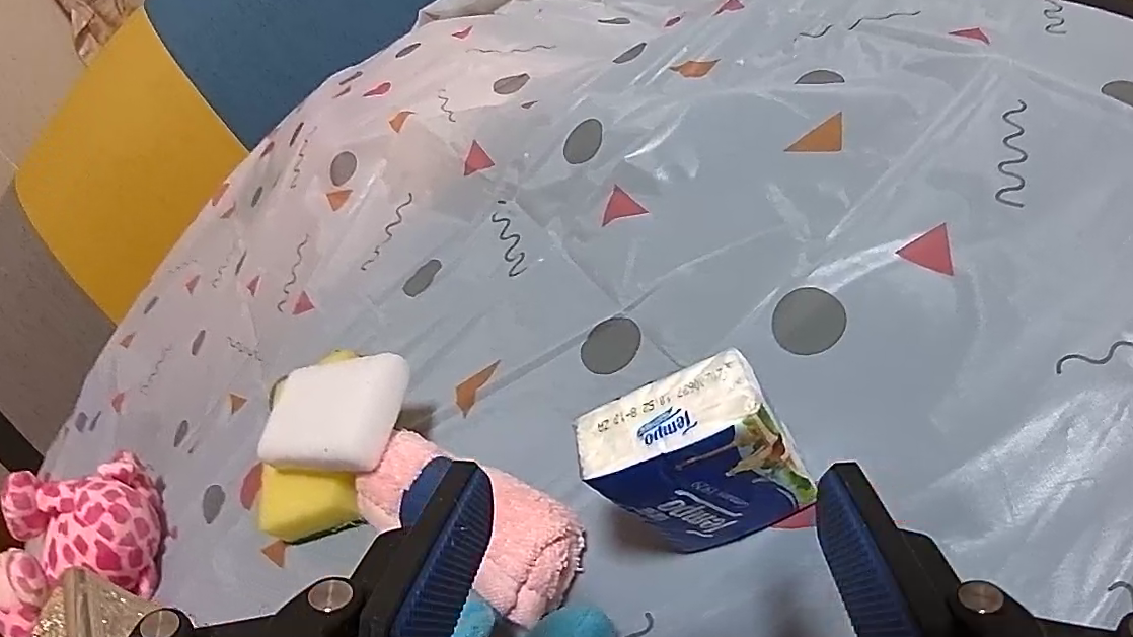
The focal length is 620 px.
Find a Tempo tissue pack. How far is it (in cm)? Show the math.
Position in the image: (700, 458)
Opposite edges: (610, 501), (780, 423)
Apparent span = sqrt((780 - 610)^2 + (501 - 423)^2) = 187 px
Physical span ≈ 5.3 cm
Depth = focal length * physical span / apparent span = 620 * 5.3 / 187 = 17.6 cm
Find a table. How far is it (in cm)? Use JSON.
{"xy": [969, 162], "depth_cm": 25.8}
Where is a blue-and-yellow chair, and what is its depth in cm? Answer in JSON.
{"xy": [239, 42], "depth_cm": 69.8}
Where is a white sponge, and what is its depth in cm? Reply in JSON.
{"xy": [335, 412], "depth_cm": 26.6}
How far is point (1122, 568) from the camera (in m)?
0.136
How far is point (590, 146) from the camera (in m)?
0.362
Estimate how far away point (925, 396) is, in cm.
20.7
